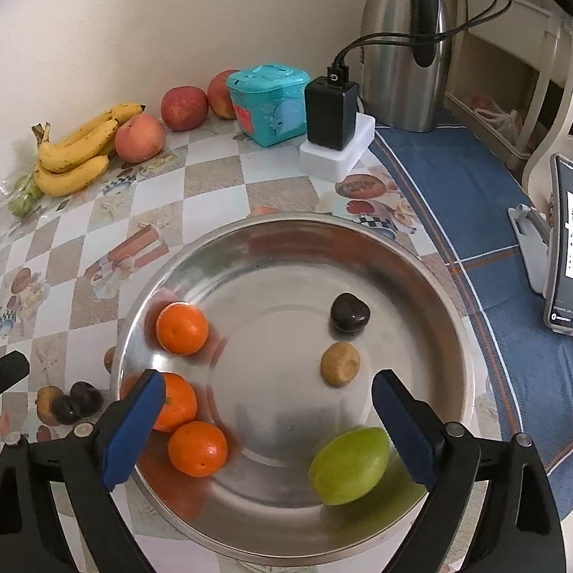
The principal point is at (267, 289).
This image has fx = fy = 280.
Relative to the camera, what is the 3D location of the charger? Give three values in cm along the axes x forward, y right, z up.
(20.0, 5.7, 16.2)

